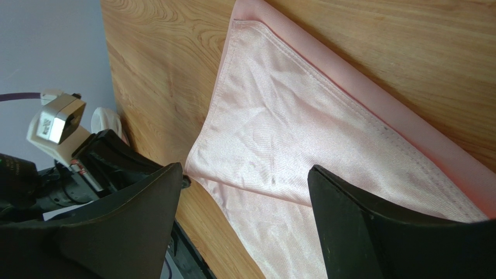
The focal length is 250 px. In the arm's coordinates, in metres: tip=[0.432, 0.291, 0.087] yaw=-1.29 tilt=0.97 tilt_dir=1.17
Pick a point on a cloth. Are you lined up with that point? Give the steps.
Cloth: at (302, 114)
Where the gripper would land if lowered straight down: (311, 141)
Gap right in the image ≈ -0.009 m
Gap up in the image ≈ 0.019 m
Image right, in the arm's axes = (cos(yaw), sin(yaw)) = (cos(-1.29), sin(-1.29)) = (0.277, -0.961)
Image up, in the arm's axes = (-sin(yaw), cos(yaw)) = (0.961, 0.277)
Move = gap right * image right + gap up * image up = -0.009 * (0.277, -0.961) + 0.019 * (0.961, 0.277) = (0.016, 0.014) m
New position = tip + move = (0.432, 0.291) + (0.016, 0.014) = (0.448, 0.305) m
Length of the move = sqrt(0.016^2 + 0.014^2) = 0.021 m
Lined up (within 0.02 m)? 0.021 >= 0.02, so no
